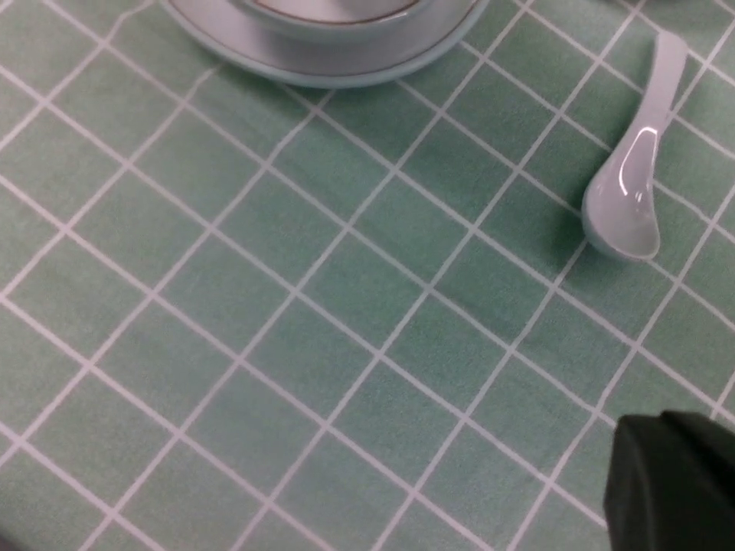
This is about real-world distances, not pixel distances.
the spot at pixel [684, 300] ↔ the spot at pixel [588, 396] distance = 7.2 cm
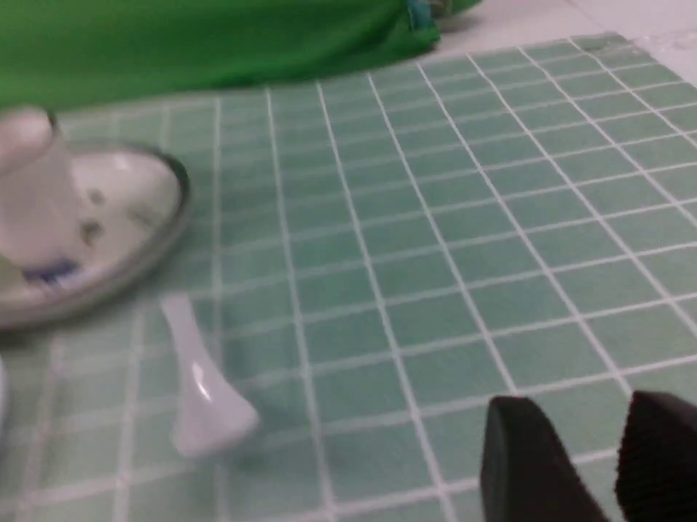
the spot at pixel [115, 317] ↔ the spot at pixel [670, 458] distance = 34.7 cm
